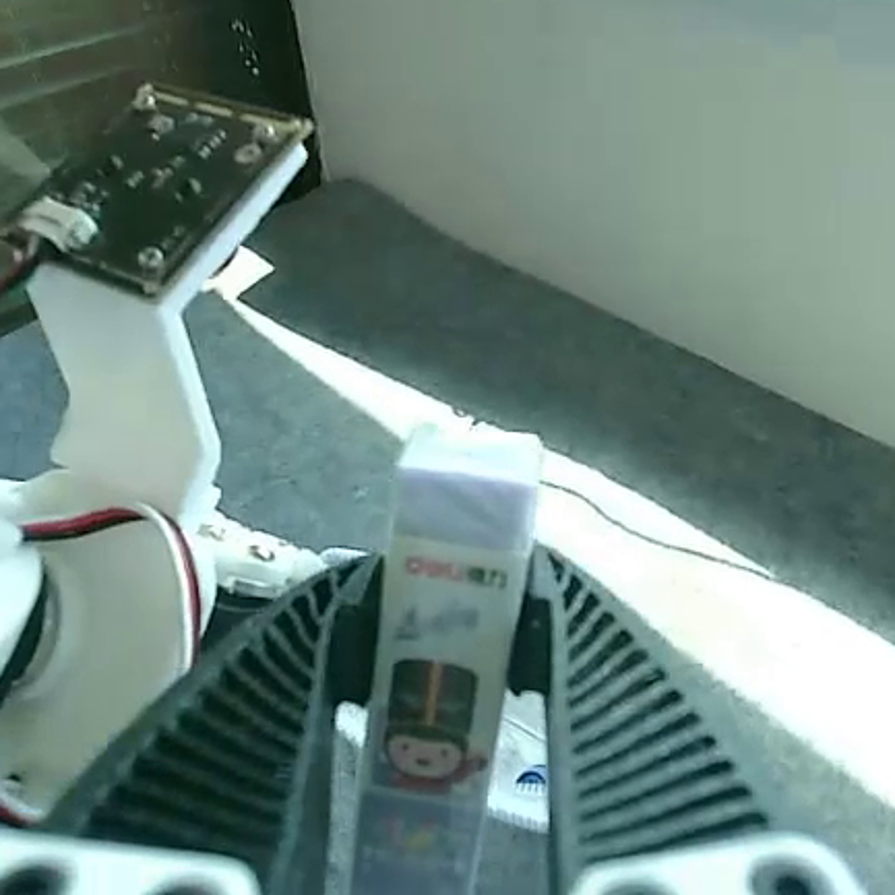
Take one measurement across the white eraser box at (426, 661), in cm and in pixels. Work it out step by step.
Actual size ≈ 1.7 cm
Edge pixels: (374, 656), (507, 671)
Apparent size = √((507 − 374)² + (671 − 656)²) = 134 px
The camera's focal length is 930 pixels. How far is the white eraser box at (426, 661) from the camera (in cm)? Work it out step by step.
Distance = focal length × actual size ÷ apparent size = 930 × 1.7 ÷ 134 = 11.8 cm
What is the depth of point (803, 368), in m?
0.542
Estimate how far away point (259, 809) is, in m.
0.083
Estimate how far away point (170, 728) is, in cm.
8.9
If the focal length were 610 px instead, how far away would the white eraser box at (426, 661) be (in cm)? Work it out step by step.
Distance = focal length × actual size ÷ apparent size = 610 × 1.7 ÷ 134 = 7.7 cm
